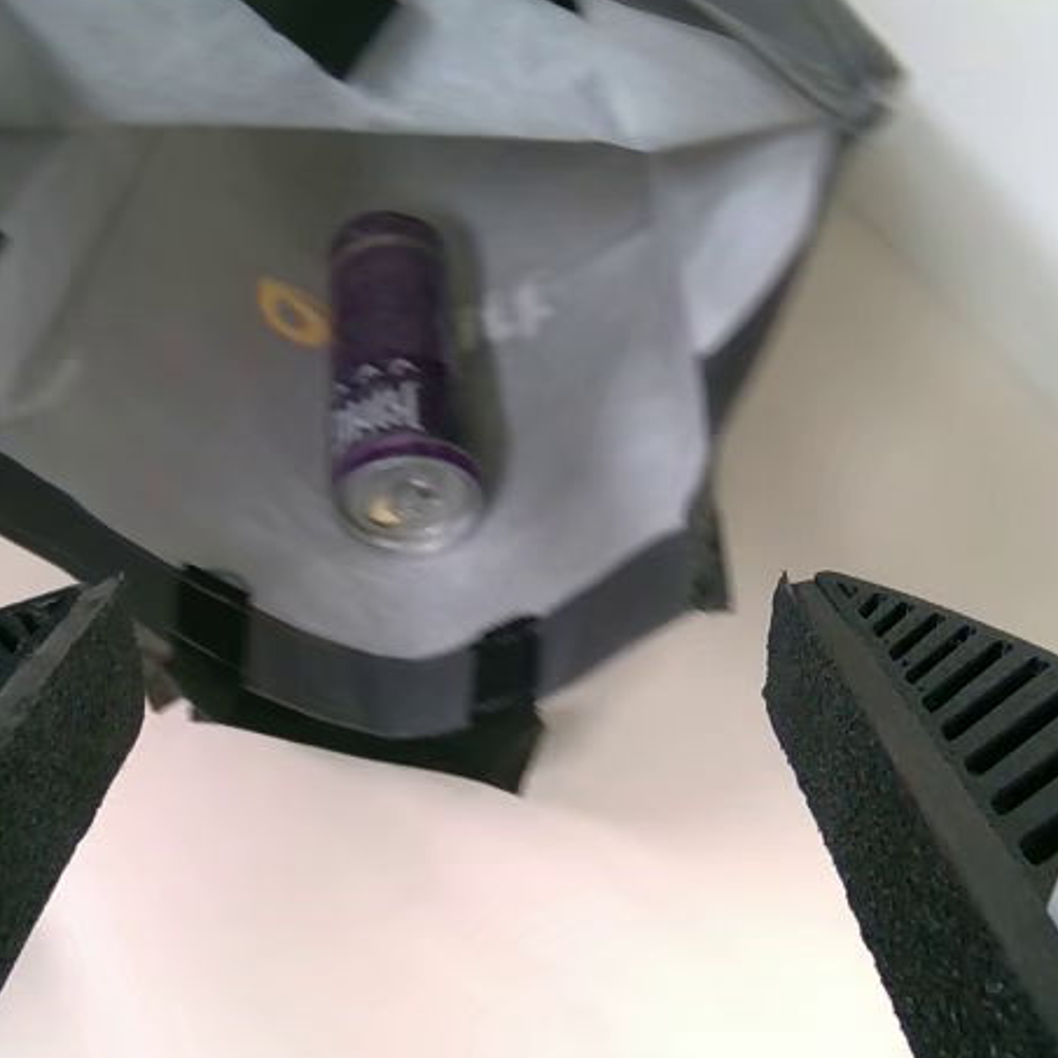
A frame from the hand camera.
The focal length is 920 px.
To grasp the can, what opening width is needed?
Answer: Somewhere near 4.7 centimeters.
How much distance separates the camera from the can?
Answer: It's 34.0 centimeters away.
